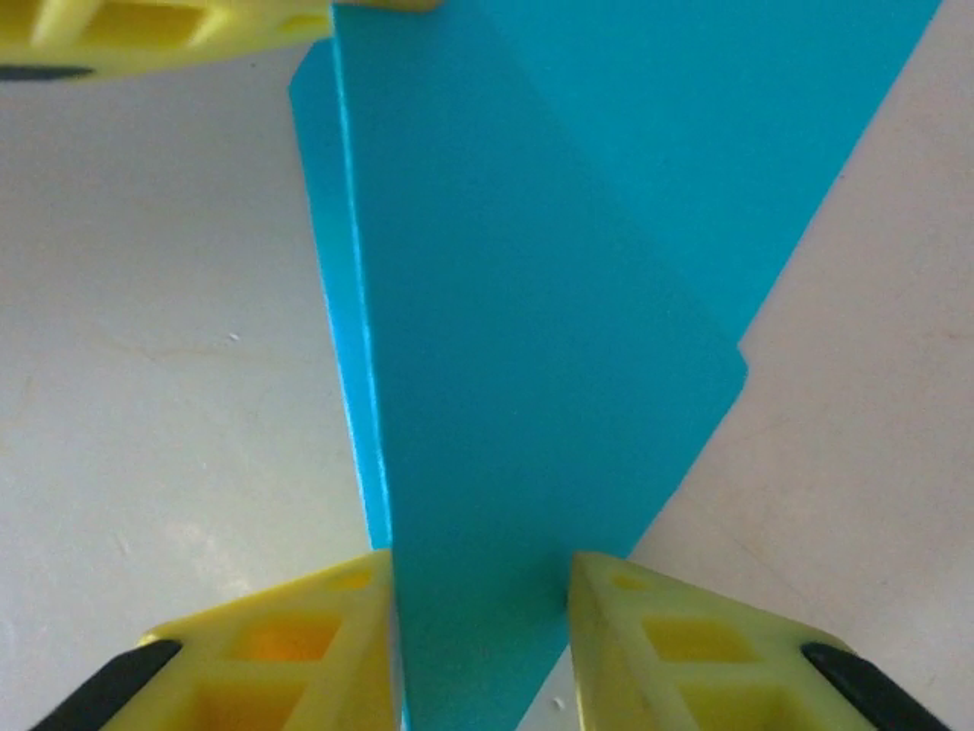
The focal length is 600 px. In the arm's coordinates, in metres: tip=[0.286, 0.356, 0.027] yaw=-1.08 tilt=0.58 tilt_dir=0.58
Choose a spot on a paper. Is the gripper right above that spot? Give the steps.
Paper: pixel (518, 351)
Going straight down, the gripper lands at: (495, 567)
Error right in the image ≈ 0.004 m
Error up in the image ≈ 0.037 m
Image right, in the arm's axes = (cos(yaw), sin(yaw)) = (cos(-1.08), sin(-1.08)) = (0.471, -0.882)
Image up, in the arm's axes = (-sin(yaw), cos(yaw)) = (0.882, 0.471)
Move = error right * image right + error up * image up = 0.004 * (0.471, -0.882) + 0.037 * (0.882, 0.471) = (0.035, 0.014) m
New position = tip + move = (0.286, 0.356) + (0.035, 0.014) = (0.321, 0.370) m
Distance to move = sqrt(0.035^2 + 0.014^2) = 0.038 m
Lined up (within 0.02 m)? 0.038 >= 0.02, so no
